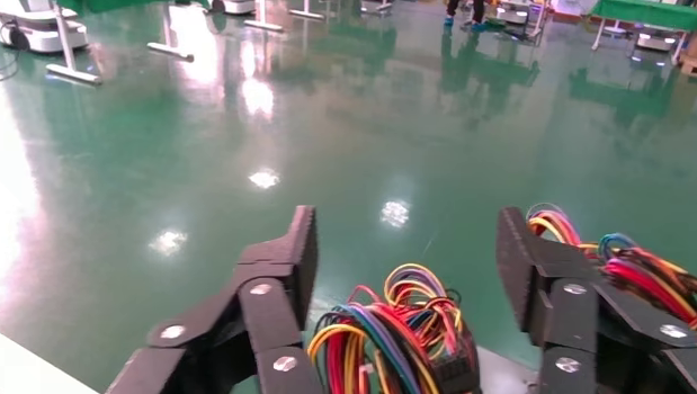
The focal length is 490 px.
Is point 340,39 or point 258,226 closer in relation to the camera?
point 258,226

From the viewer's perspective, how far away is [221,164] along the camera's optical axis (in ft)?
8.036

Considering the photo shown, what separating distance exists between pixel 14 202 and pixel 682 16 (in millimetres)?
5448

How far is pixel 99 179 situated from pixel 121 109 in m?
0.782

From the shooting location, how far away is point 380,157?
2.611 metres

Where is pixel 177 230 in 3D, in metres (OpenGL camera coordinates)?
(-0.679, -0.134, -1.995)

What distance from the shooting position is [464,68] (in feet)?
13.049

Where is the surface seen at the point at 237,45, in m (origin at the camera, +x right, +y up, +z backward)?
(-0.900, 1.230, -4.079)

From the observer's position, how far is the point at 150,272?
1.779 meters

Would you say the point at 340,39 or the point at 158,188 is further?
the point at 340,39

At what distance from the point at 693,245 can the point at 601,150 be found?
0.911m

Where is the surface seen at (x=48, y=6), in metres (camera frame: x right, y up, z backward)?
(-1.990, 1.270, -3.398)

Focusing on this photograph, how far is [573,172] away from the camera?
2.598 meters

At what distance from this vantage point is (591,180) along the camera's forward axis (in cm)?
254.5

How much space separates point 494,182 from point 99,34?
3.440 metres

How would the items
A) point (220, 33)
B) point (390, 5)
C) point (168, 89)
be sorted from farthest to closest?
point (390, 5) > point (220, 33) > point (168, 89)

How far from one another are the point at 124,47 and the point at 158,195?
2.190m

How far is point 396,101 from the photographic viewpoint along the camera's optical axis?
129.25 inches

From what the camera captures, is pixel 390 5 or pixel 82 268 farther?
pixel 390 5

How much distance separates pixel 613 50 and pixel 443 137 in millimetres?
3132

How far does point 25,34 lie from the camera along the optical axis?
3468mm

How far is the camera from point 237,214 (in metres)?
2.102

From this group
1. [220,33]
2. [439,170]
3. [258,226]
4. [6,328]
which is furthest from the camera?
[220,33]
